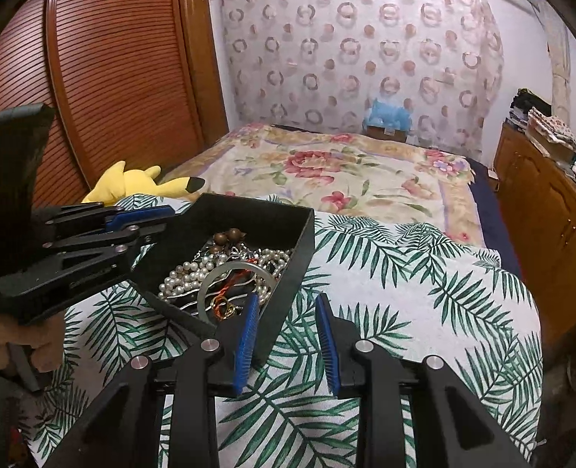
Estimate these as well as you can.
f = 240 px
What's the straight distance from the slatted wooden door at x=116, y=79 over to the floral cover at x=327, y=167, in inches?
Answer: 40.5 inches
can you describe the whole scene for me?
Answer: a black box full of necklaces and bangles sits on a table with a white and green leaf-print cloth, next to a floral cloth. a yellow plush-looking item and a small blue thing are toward the back, with a patterned curtain and brown wooden furniture around the room. black gripper parts show in the foreground, and a hand is holding a black device at the left.
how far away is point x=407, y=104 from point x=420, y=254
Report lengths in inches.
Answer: 71.1 inches
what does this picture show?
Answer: an open black box of beaded jewelry sits on a leaf-patterned tablecloth, with black gripper fingers in the foreground.
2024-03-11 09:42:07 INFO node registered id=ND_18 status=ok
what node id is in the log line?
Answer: it's ND_18
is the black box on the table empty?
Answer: no, it's holding a jumble of jewelry and beads.
